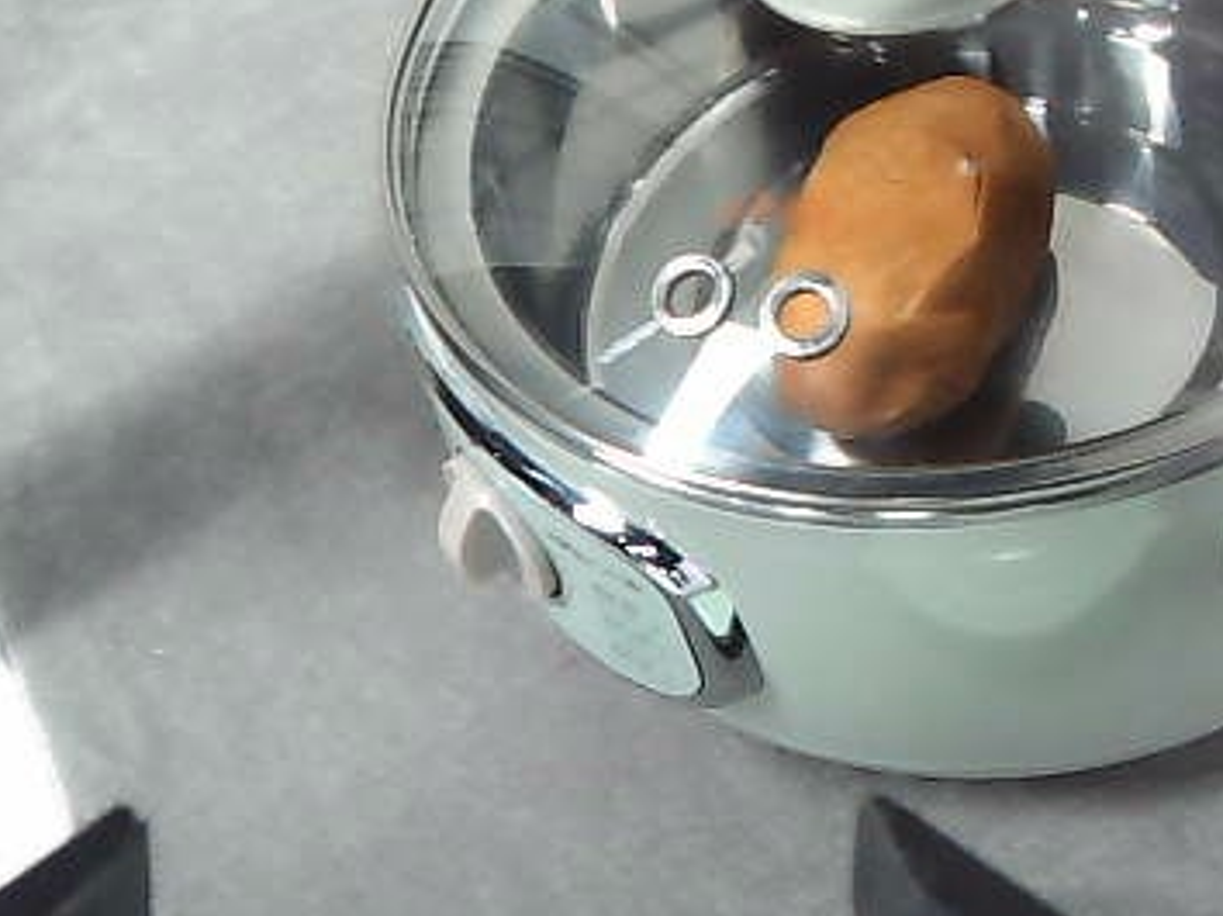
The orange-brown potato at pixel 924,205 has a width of 58 mm.
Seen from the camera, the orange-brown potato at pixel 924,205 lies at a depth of 342 mm.
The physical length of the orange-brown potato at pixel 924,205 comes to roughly 87 mm.
